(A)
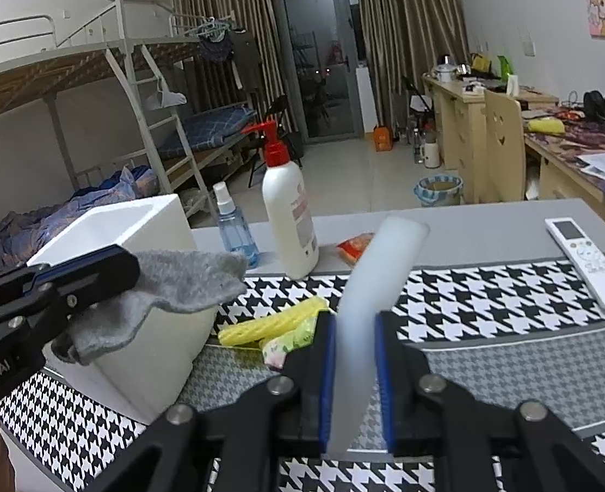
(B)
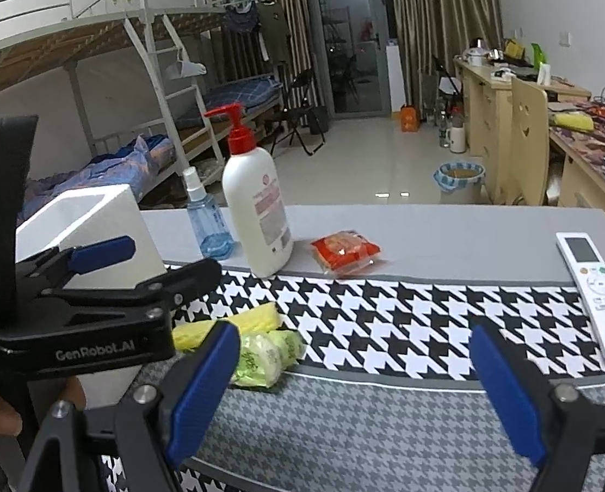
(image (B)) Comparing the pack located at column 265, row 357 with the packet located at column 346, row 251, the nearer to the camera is the pack.
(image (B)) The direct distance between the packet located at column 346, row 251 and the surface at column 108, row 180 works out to 1.57m.
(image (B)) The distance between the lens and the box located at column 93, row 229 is 0.26m.
